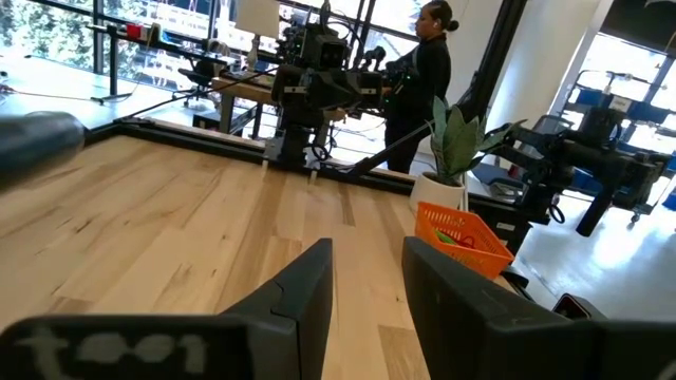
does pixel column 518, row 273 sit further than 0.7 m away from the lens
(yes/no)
no
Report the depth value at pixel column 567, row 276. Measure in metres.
2.514
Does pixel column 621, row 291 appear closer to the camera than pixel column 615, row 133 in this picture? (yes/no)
no
